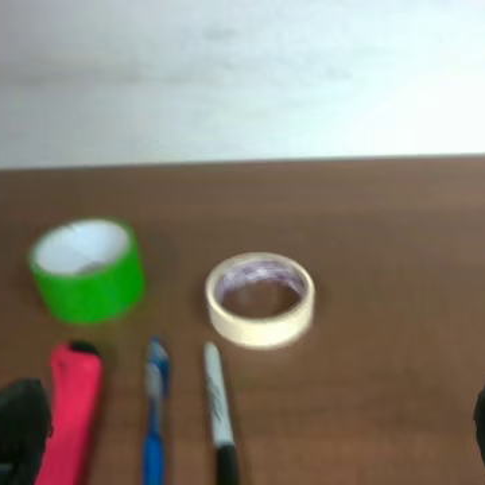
Prompt: Would pulling the white tape roll at x=249, y=268 toward the green tape roll at x=85, y=260 mean dragging it to the left in the image?
A) yes
B) no
Response: A

Prompt: If someone pokes the right side of the green tape roll at x=85, y=260 from the camera's perspective, does it slide farther or closer with respect to the white tape roll at x=249, y=268?
A) farther
B) closer
Response: A

